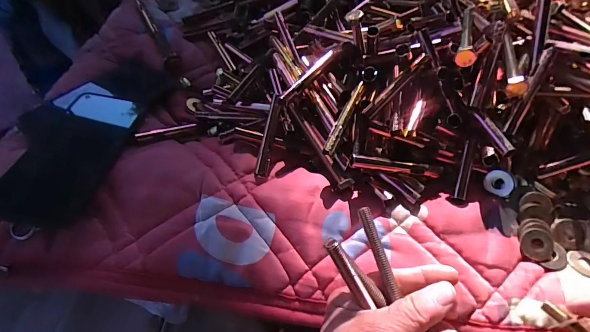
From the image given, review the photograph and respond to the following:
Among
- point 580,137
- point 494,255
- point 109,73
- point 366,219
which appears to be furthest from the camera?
point 109,73

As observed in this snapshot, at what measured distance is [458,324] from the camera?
0.261m

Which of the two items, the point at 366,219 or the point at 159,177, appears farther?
the point at 159,177

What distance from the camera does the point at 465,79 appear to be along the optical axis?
308mm

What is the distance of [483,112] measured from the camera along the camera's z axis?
0.297 m

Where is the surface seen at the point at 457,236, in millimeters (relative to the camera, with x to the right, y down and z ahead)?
(136, 59, 283)

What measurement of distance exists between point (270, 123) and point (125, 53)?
0.240m

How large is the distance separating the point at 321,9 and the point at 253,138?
0.641 feet

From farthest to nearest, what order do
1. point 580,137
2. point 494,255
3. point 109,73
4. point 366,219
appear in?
point 109,73, point 580,137, point 494,255, point 366,219

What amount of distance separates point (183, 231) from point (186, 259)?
0.94 inches

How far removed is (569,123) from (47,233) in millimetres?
485

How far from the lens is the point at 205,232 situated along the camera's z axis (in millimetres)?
280

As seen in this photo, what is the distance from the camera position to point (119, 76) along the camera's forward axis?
1.321ft

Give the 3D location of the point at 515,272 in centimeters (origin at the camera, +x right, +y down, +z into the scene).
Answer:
(17.8, 8.6, 27.3)

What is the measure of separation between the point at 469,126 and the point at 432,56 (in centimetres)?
7.4

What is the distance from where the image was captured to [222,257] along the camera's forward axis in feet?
0.903

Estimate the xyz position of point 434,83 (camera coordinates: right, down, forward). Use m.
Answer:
(0.132, -0.078, 0.320)

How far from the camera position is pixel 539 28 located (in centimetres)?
30.4

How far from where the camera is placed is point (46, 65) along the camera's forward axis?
108.7cm

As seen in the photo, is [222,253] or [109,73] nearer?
[222,253]

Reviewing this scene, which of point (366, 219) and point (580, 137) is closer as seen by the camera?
point (366, 219)

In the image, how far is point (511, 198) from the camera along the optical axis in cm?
29.9

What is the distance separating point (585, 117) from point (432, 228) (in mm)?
188
